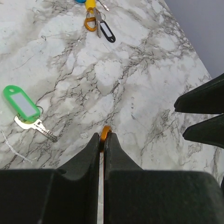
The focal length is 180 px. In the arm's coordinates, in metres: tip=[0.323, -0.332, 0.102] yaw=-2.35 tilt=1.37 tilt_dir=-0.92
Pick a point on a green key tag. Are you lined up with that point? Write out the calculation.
Green key tag: pixel (21, 102)
Spot straight below the gripper: (63, 157)
Offset right in the image: about -0.057 m
Offset up in the image: about 0.051 m
Image right, in the arm's axes = (cos(yaw), sin(yaw)) = (cos(-2.35), sin(-2.35)) = (-0.703, -0.711)
Image up, in the arm's axes = (-sin(yaw), cos(yaw)) = (0.711, -0.703)
Move = offset right * image right + offset up * image up = -0.057 * (-0.703, -0.711) + 0.051 * (0.711, -0.703) = (0.076, 0.005) m
Target = tip + move = (0.323, -0.332) + (0.076, 0.005) = (0.399, -0.327) m
Distance to move = sqrt(0.076^2 + 0.005^2) = 0.076 m
Lined up (within 0.02 m)? 0.076 >= 0.02, so no
